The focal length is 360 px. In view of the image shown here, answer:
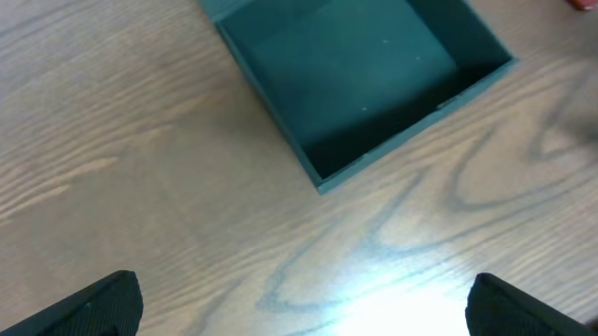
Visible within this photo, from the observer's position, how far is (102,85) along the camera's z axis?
0.412 m

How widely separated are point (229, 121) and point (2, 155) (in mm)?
269

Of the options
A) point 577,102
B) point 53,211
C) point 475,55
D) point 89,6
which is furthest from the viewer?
point 89,6

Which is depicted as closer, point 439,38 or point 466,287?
point 466,287

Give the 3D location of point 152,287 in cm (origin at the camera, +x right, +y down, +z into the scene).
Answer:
(-15.2, 12.4, 37.0)

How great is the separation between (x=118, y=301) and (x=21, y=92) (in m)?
0.457

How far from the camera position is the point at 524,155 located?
0.357m

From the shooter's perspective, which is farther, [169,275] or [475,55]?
[169,275]

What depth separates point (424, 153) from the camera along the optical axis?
366mm

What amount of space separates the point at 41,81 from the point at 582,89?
60.1 cm

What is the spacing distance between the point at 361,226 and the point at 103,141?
11.77 inches

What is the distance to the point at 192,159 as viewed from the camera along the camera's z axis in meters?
0.388

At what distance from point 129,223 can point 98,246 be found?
41mm

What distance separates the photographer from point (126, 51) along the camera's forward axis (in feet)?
1.367

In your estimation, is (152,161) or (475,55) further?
(152,161)

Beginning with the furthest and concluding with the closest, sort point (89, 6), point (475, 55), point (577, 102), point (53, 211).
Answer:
point (89, 6) > point (53, 211) > point (577, 102) > point (475, 55)

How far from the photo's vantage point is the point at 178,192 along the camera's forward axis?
384mm

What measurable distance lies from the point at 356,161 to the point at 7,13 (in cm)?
47.5

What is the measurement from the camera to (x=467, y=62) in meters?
0.356

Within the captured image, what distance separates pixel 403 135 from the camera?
31.1 centimetres

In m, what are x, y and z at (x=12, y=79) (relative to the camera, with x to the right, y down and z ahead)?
(-0.343, -0.106, 0.425)

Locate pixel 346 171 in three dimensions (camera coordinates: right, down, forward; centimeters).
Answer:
(4.0, 0.3, 29.8)

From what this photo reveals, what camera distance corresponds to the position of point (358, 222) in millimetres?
361
